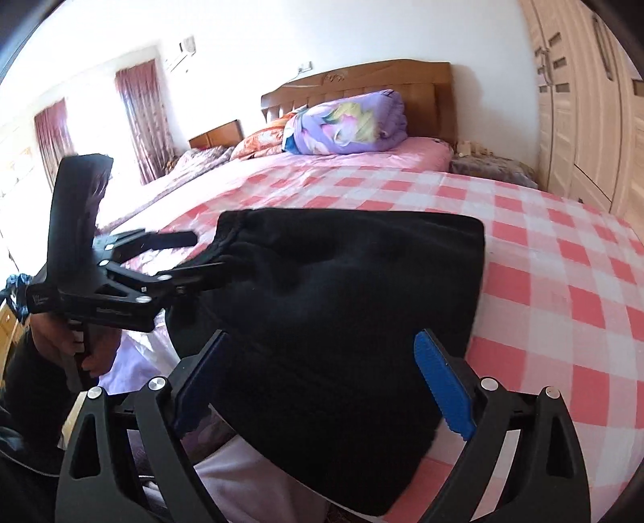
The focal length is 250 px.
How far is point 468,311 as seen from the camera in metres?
0.152

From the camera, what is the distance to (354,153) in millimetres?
1247

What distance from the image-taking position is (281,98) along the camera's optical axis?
76.52 inches

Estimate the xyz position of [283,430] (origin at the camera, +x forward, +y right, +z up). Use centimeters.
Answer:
(11.4, -2.2, -9.0)

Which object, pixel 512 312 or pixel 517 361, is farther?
pixel 512 312

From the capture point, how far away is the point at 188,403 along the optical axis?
2.42 inches

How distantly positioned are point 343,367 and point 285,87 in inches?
98.08

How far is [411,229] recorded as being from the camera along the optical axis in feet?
0.744

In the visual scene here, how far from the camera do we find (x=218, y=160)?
2.534 meters

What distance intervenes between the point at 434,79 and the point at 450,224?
5.374 feet

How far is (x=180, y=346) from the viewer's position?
0.169 metres

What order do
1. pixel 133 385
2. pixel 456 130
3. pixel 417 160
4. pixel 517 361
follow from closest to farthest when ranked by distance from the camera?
1. pixel 517 361
2. pixel 133 385
3. pixel 417 160
4. pixel 456 130

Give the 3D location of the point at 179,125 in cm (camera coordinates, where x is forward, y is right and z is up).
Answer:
(314.2, -240.1, 238.2)

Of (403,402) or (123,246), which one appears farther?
(123,246)

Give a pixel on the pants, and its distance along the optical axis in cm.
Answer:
[342, 290], 18.0 cm

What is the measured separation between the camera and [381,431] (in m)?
0.104

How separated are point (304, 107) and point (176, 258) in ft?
6.241

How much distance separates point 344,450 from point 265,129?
198.2cm
